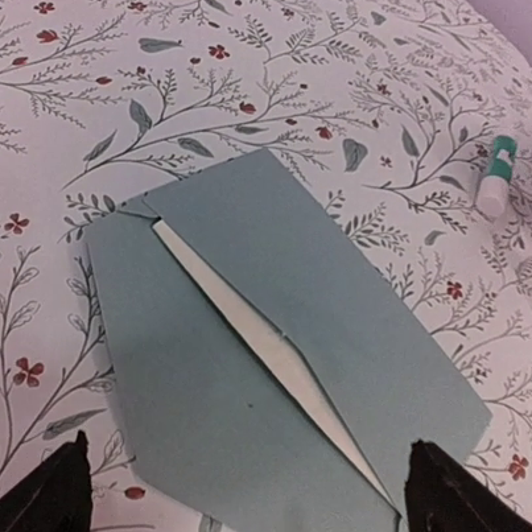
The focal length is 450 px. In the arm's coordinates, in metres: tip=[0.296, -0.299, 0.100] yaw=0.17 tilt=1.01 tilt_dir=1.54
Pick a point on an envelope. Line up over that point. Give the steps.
Envelope: pixel (281, 382)
Where the gripper would land: (181, 474)
Error right in the picture ≈ 0.045 m
Error up in the picture ≈ 0.044 m
Picture right, in the arm's axes = (cos(yaw), sin(yaw)) = (cos(0.17), sin(0.17)) = (0.986, 0.169)
Picture up, in the arm's axes = (-sin(yaw), cos(yaw)) = (-0.169, 0.986)
Move = error right × picture right + error up × picture up = 0.045 × (0.986, 0.169) + 0.044 × (-0.169, 0.986) = (0.037, 0.051) m
Target = tip + move = (0.296, -0.299) + (0.037, 0.051) = (0.333, -0.248) m
Distance to move = √(0.037² + 0.051²) = 0.063 m
Lined up before the move (within 0.02 m)? 0.063 ≥ 0.02, so no
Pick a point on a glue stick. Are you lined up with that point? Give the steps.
Glue stick: pixel (493, 194)
Where the gripper would land: (181, 474)
Error right in the picture ≈ 0.223 m
Error up in the picture ≈ 0.186 m
Picture right, in the arm's axes = (cos(yaw), sin(yaw)) = (cos(0.17), sin(0.17)) = (0.986, 0.169)
Picture up, in the arm's axes = (-sin(yaw), cos(yaw)) = (-0.169, 0.986)
Move = error right × picture right + error up × picture up = 0.223 × (0.986, 0.169) + 0.186 × (-0.169, 0.986) = (0.188, 0.221) m
Target = tip + move = (0.296, -0.299) + (0.188, 0.221) = (0.484, -0.078) m
Distance to move = √(0.188² + 0.221²) = 0.290 m
Lined up (within 0.02 m)? 0.290 ≥ 0.02, so no
